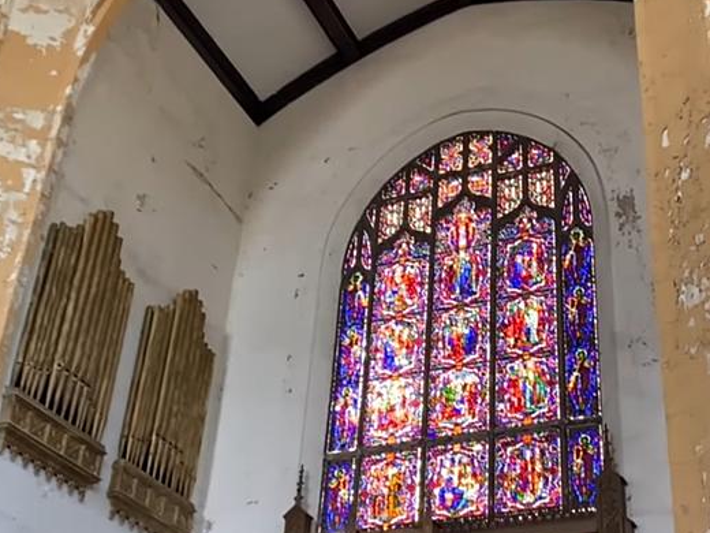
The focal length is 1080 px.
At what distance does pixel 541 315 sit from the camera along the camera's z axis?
9276 millimetres

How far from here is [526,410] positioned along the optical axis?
8841 millimetres

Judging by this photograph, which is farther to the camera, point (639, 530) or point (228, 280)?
point (228, 280)

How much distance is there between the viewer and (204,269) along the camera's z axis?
10.2m

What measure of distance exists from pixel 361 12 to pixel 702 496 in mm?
8076

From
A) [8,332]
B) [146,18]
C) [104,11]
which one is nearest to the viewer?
[8,332]

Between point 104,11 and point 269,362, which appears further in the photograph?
point 269,362

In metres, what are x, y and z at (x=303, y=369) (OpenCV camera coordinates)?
(-0.46, 0.93, 9.82)

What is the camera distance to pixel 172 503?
29.2 ft

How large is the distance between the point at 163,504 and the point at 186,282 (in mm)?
2122

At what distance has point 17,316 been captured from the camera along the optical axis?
7026 millimetres

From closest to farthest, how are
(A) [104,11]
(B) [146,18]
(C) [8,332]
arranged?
(C) [8,332] < (A) [104,11] < (B) [146,18]

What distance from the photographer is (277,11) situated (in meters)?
10.7

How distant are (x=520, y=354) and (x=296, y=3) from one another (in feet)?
13.6

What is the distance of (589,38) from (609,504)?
4672mm

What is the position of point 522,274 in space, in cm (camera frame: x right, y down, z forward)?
(150, 7, 962)

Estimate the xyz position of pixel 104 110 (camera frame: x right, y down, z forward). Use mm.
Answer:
(-2065, -1292, 9183)

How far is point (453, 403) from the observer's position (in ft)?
30.1

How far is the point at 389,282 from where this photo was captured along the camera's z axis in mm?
10224

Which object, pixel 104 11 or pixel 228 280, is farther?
pixel 228 280

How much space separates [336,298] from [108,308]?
2371 mm

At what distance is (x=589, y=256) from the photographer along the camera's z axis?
9.39m

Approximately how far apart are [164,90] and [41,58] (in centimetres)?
210
